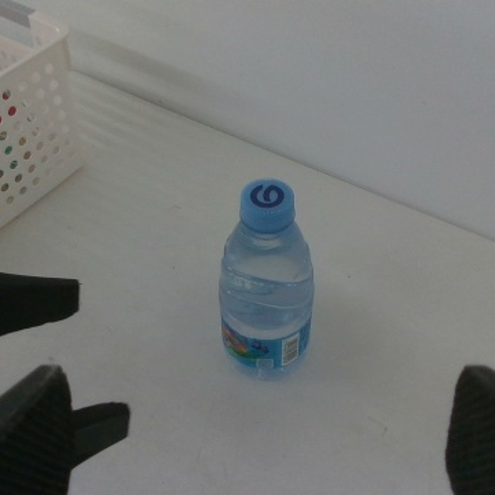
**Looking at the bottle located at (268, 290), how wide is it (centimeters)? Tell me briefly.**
It's about 5.8 cm across.

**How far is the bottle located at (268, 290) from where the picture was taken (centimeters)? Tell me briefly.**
It's about 38.0 cm away.

